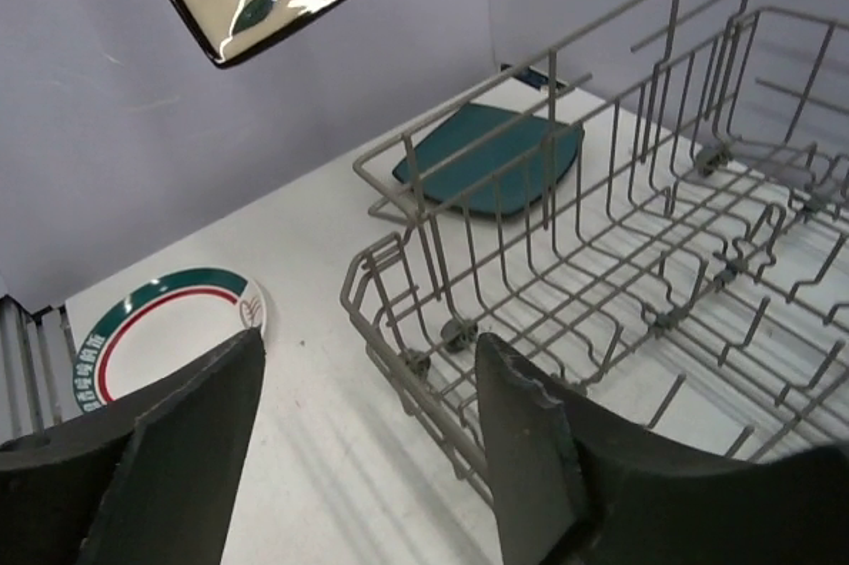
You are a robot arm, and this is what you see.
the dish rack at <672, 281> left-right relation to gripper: right
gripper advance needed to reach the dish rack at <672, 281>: 10 in
